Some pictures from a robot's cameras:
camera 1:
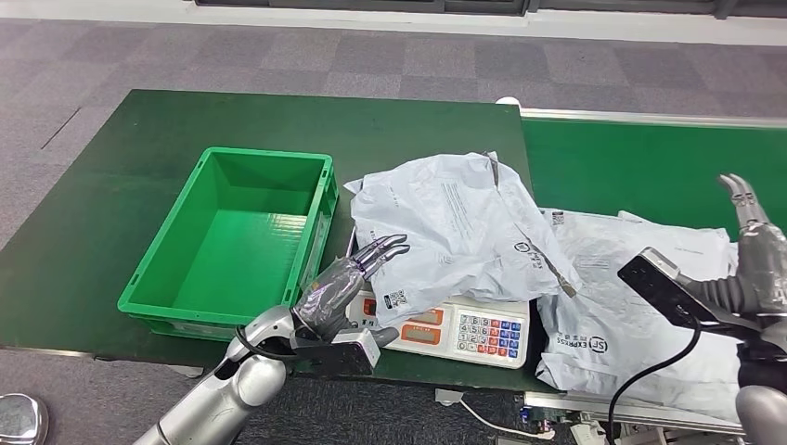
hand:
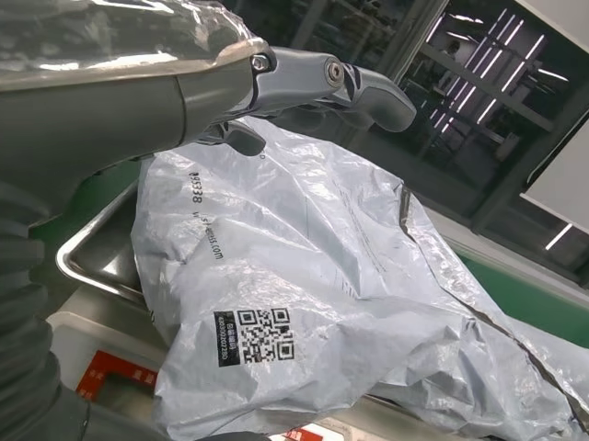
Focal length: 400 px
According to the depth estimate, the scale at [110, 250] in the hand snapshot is 270 millimeters from the camera.
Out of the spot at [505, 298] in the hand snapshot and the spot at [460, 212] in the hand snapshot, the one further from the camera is the spot at [460, 212] in the hand snapshot.
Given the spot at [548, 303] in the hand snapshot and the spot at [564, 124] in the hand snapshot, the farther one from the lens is the spot at [564, 124] in the hand snapshot.
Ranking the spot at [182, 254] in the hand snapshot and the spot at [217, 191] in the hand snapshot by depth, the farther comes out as the spot at [217, 191] in the hand snapshot.
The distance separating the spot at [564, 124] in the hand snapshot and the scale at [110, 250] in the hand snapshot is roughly 2914 millimeters.
